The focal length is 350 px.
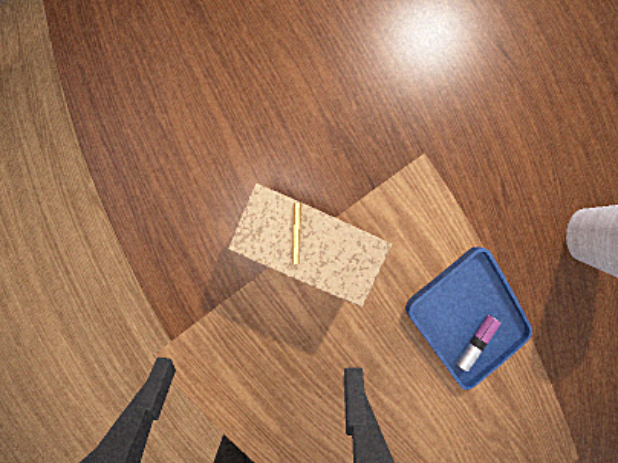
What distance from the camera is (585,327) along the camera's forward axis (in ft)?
0.88

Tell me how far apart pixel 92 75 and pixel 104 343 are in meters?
0.97

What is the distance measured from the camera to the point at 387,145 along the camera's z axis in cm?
25.5

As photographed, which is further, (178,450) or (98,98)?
(178,450)

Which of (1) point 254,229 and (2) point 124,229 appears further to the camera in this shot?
(2) point 124,229

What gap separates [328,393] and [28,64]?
1.43 meters

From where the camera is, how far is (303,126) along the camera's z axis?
0.25 metres

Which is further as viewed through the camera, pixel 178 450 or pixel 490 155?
pixel 178 450

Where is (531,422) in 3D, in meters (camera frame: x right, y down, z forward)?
(0.238, 0.200, 0.273)

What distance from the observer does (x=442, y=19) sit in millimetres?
246

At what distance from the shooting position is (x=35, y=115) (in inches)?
34.85

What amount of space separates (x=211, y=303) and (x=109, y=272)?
84.9cm

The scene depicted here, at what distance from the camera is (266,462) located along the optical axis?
0.900 feet

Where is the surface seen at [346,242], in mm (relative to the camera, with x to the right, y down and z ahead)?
(22, 6, 205)

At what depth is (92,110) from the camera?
0.825ft

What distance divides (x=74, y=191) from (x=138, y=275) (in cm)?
89.1

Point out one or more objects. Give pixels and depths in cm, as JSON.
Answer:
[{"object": "battery", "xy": [478, 343], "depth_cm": 24.9}, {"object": "box", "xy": [322, 246], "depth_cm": 20.6}, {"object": "tray", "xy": [465, 310], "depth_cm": 26.0}]

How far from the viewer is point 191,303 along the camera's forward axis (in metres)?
0.26
